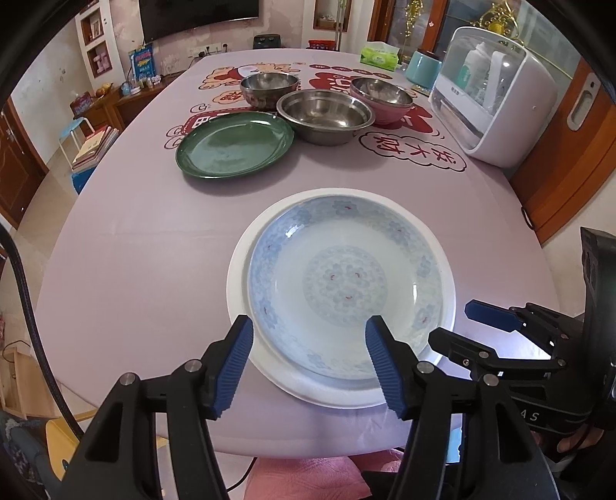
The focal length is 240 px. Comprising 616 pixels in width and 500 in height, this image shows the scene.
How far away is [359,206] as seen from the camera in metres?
0.246

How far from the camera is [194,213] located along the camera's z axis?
0.857ft

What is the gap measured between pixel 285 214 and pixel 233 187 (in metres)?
0.104

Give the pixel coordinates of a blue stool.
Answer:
[71,129]

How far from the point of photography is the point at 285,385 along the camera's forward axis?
6.62 inches

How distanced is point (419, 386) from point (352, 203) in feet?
0.678

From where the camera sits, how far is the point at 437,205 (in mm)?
295

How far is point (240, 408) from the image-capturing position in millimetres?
171

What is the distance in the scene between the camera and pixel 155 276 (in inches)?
8.68

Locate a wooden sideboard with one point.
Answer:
[112, 104]

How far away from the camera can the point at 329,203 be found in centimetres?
24.3

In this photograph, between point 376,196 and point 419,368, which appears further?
point 376,196

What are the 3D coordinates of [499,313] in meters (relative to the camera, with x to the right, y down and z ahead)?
(0.168, 0.045, 0.152)

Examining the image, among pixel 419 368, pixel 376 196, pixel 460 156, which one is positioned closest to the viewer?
pixel 419 368

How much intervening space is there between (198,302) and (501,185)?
563 mm

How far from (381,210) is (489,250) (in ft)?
0.618

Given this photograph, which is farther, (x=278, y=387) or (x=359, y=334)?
(x=359, y=334)

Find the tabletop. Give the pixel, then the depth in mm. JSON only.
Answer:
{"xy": [135, 230], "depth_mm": 245}

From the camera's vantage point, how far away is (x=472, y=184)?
0.331 m

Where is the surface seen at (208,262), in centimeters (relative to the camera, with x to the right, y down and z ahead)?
(-10.3, 0.1, 23.3)

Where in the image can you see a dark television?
(196, 15)
